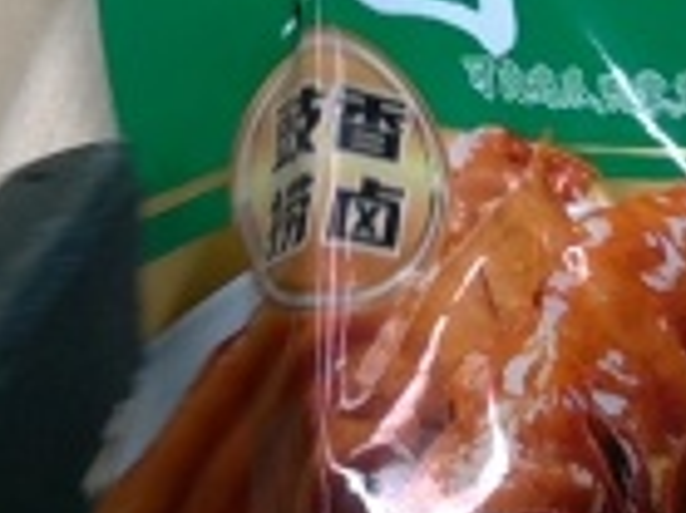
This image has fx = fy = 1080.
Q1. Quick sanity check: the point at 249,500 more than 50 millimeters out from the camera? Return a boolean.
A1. True

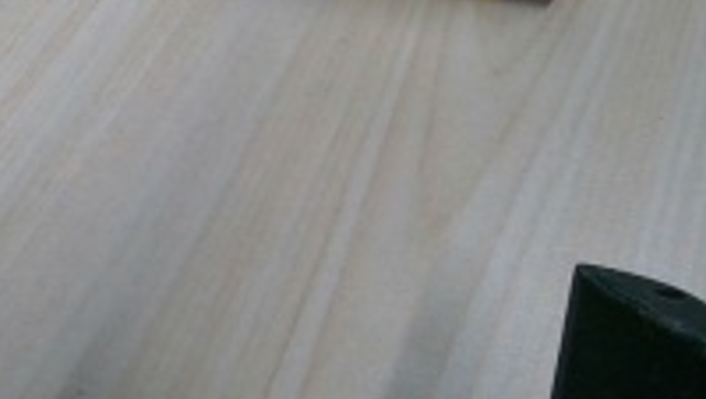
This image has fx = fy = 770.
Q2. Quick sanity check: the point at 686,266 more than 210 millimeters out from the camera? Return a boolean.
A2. False

